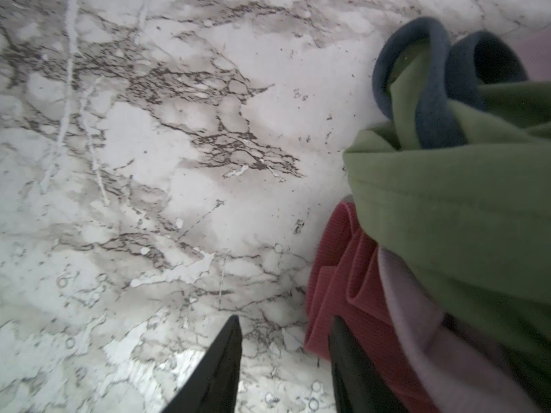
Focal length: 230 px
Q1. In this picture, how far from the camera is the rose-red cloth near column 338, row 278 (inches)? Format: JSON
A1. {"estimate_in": 4.4}

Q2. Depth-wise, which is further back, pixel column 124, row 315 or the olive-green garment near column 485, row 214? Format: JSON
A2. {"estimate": "pixel column 124, row 315"}

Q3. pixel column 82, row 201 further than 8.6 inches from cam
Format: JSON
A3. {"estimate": false}

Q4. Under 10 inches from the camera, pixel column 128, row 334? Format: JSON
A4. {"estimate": true}

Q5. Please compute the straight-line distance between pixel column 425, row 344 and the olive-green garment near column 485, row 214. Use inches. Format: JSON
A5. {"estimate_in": 1.8}

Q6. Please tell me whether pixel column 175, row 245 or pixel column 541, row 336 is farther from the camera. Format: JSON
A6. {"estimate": "pixel column 175, row 245"}

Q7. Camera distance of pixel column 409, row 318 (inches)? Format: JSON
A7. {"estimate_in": 3.0}

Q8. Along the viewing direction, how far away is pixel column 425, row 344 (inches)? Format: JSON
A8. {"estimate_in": 3.0}

